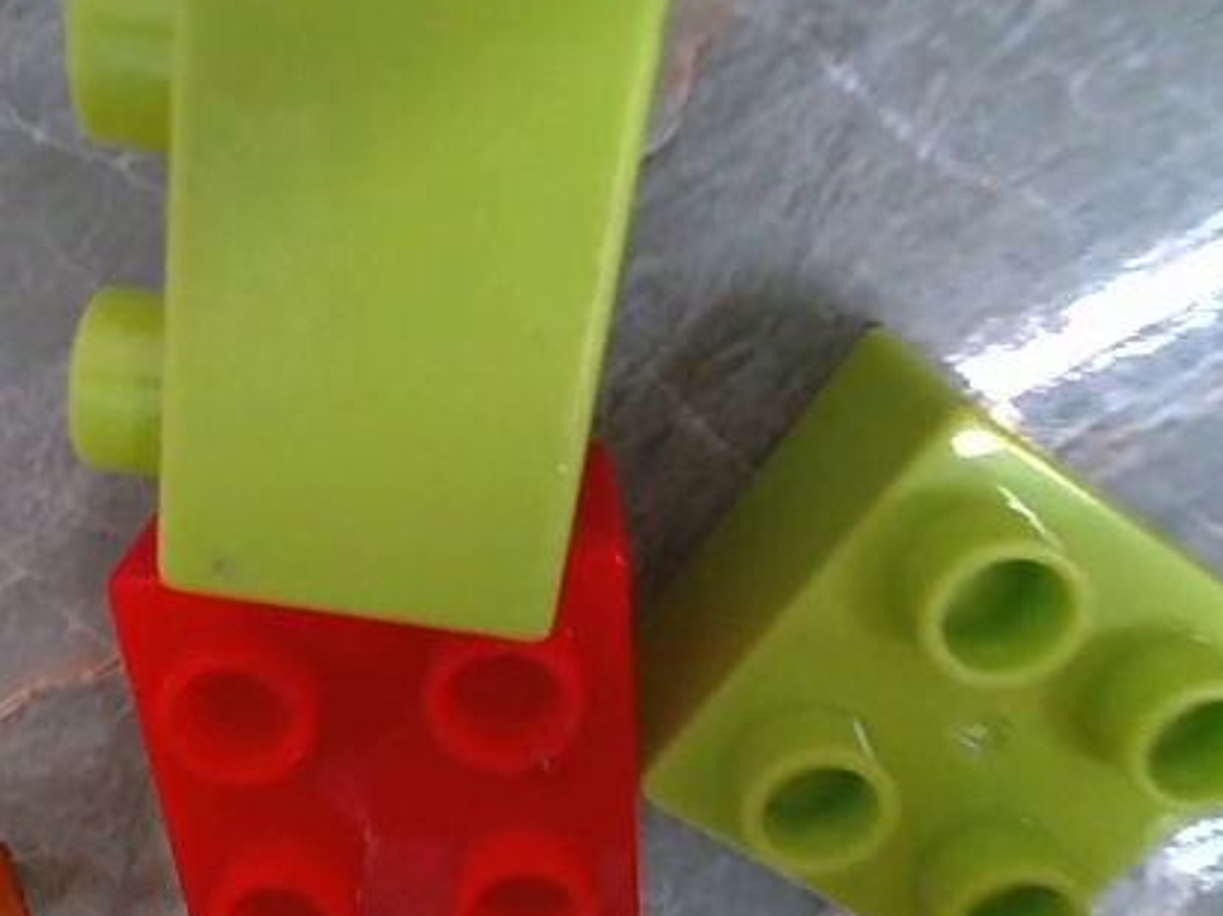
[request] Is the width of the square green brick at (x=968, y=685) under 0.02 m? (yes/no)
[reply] no
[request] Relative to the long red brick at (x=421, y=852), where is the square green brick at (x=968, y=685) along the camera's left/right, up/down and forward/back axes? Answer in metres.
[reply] right 0.034 m; up 0.011 m; back 0.006 m
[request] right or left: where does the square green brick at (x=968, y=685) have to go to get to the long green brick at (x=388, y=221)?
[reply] left
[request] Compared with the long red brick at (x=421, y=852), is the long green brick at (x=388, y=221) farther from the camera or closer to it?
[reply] closer
